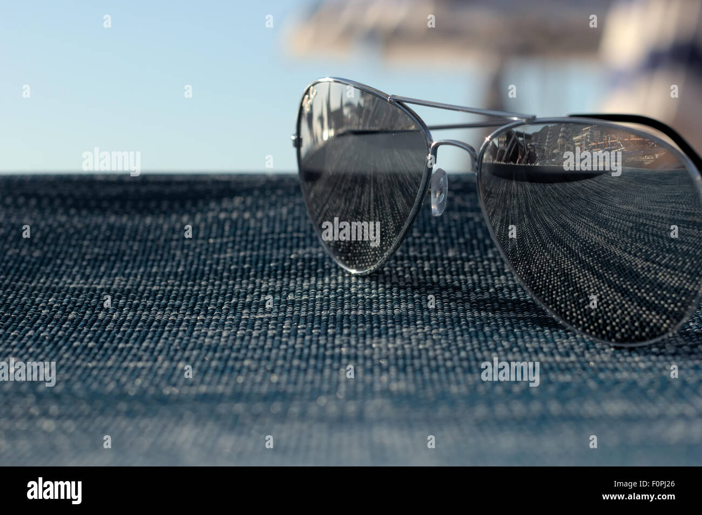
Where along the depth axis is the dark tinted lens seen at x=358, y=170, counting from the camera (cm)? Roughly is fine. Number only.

27

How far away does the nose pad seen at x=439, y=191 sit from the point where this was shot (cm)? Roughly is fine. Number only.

26

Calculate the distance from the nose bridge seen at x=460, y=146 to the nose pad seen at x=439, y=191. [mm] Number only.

13

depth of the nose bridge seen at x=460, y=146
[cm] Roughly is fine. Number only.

26

